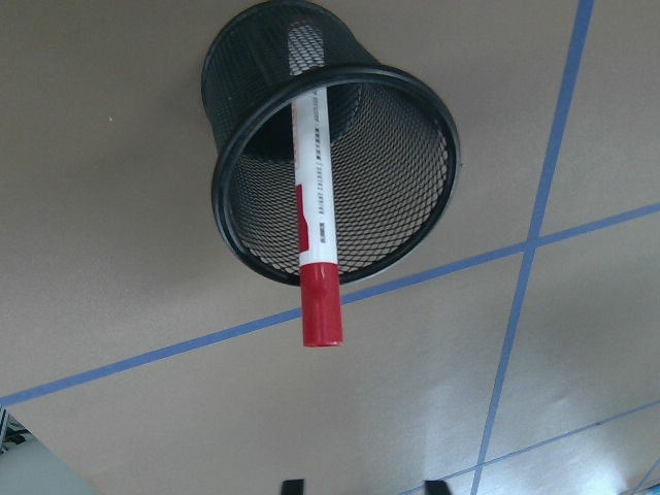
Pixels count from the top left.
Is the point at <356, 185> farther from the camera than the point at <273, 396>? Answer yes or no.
No.
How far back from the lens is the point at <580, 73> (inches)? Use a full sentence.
From the viewpoint of this photo, the point at <580, 73> is 11.7 in away.
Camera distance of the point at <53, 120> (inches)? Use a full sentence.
Along the camera's viewing axis, the point at <53, 120> is 9.2 in out.
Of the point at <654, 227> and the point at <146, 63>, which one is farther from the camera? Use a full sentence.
Ranking the point at <146, 63> and the point at <654, 227> by depth, the farther comes out as the point at <654, 227>.
